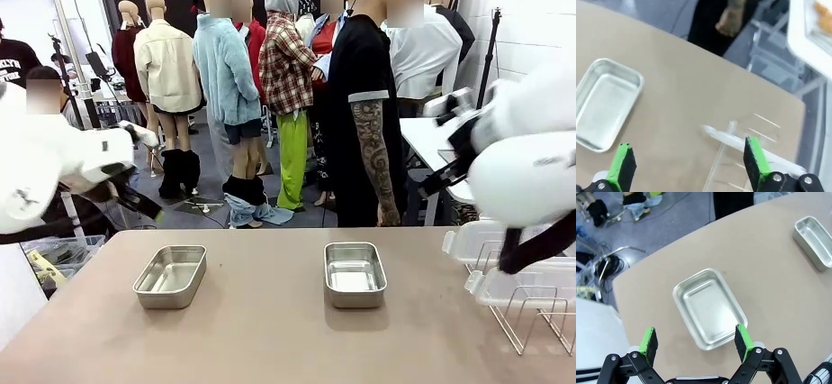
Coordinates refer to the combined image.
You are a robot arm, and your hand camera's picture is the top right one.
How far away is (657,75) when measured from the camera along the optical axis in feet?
1.551

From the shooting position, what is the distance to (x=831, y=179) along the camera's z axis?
3.972 feet

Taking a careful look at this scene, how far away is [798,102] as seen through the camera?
568 millimetres

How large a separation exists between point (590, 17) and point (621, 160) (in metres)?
0.557

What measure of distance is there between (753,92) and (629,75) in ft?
1.080

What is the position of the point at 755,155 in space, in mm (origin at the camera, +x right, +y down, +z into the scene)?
(31, 36, 112)

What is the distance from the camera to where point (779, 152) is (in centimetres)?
48.3

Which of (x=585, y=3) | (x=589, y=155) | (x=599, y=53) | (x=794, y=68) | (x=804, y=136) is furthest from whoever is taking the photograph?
(x=794, y=68)

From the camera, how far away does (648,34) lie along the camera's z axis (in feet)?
1.683

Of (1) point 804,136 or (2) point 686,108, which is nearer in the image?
(2) point 686,108

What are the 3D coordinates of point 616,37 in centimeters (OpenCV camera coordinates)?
(-23.9, -16.2, 48.4)

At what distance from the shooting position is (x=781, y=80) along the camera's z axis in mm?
1694

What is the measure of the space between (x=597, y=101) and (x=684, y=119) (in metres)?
0.210

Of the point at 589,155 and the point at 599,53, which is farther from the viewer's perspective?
the point at 599,53

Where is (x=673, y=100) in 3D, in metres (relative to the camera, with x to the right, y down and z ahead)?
(-0.073, 0.010, 0.458)

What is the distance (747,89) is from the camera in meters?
0.534

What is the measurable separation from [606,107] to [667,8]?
1.567 metres

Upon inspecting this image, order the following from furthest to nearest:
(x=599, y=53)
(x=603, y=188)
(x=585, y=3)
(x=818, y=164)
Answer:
1. (x=818, y=164)
2. (x=585, y=3)
3. (x=599, y=53)
4. (x=603, y=188)

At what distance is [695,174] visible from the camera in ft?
1.334

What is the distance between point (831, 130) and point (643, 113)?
167.4cm

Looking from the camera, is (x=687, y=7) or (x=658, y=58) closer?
(x=658, y=58)

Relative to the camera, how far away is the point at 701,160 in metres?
0.423

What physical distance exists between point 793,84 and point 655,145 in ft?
5.365
